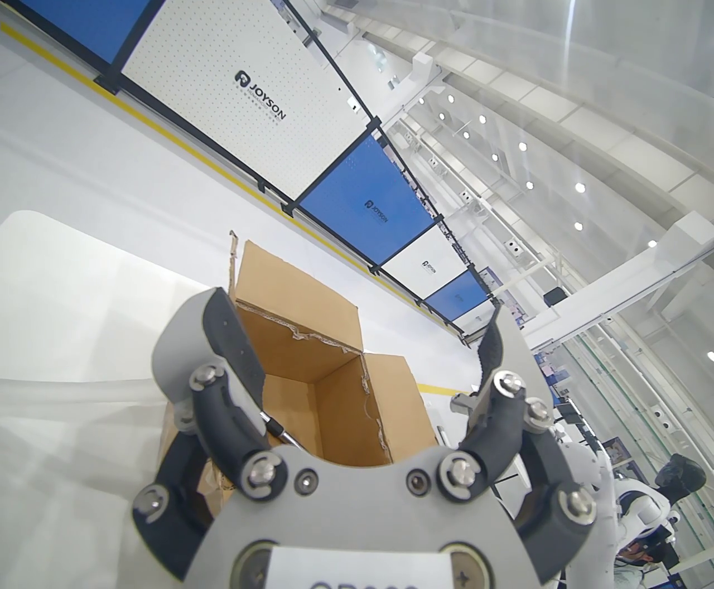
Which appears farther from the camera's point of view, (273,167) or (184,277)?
(273,167)

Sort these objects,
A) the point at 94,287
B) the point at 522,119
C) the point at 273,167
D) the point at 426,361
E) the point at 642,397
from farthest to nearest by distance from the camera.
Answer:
the point at 522,119 > the point at 642,397 > the point at 426,361 > the point at 273,167 > the point at 94,287

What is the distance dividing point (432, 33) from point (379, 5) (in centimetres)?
225.7

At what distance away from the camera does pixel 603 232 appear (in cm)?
698.4

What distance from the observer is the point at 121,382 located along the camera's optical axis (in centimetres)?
34.2

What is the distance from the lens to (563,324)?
611.0 centimetres

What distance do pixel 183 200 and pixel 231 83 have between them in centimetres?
90.2

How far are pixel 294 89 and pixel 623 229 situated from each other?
27.750ft

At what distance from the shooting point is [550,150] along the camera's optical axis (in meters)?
7.598

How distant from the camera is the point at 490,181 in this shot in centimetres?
898.9

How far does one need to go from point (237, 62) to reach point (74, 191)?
130.2 centimetres

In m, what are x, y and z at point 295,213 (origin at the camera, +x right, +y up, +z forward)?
(-0.681, 0.816, 2.663)

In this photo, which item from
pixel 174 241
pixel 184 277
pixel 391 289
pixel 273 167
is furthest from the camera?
pixel 391 289

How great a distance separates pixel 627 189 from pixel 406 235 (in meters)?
6.820

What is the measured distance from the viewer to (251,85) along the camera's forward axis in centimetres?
174.6

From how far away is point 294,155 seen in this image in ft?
7.189

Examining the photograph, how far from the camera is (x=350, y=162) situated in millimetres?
2368

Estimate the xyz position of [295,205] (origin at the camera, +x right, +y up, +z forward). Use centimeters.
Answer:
(-64.8, 85.7, 253.3)

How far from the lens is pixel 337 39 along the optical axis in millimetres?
8037

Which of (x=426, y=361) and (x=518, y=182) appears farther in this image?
(x=518, y=182)

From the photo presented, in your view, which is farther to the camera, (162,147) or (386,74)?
(386,74)

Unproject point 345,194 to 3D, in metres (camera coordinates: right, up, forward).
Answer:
(-0.178, 0.985, 2.612)

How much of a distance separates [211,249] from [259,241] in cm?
47.2
